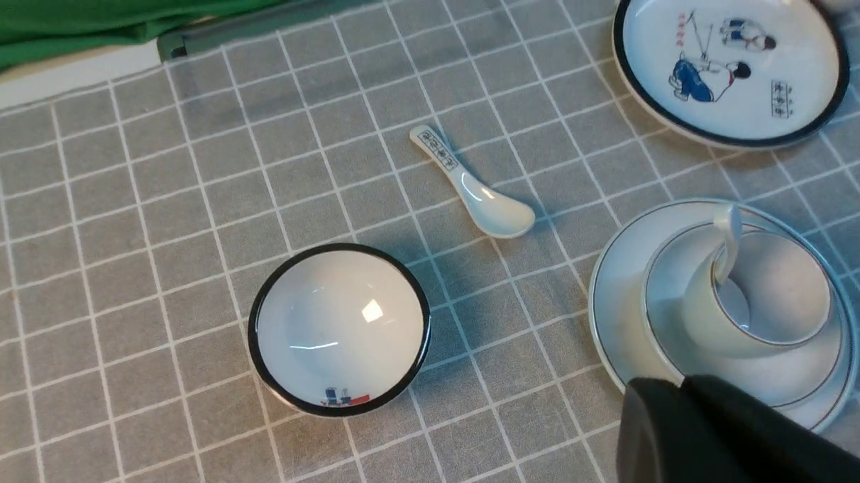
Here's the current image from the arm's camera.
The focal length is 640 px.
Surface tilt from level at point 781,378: 18 deg
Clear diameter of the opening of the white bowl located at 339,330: 98 mm
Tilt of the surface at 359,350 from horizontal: 19 deg
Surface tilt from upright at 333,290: 51 deg
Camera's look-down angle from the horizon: 65 deg
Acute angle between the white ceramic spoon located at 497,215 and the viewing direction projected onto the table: 48 deg
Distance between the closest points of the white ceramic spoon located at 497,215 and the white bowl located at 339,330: 81 mm
